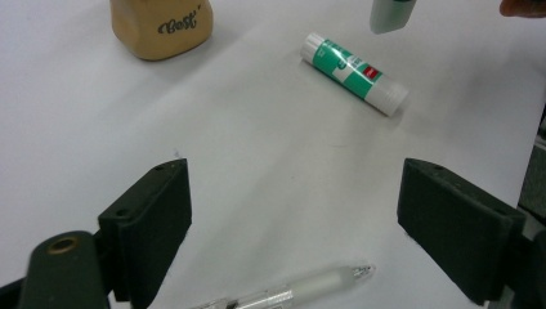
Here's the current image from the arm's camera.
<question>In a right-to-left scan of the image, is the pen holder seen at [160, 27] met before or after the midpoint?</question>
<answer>after</answer>
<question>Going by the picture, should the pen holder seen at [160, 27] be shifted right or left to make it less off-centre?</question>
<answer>right</answer>
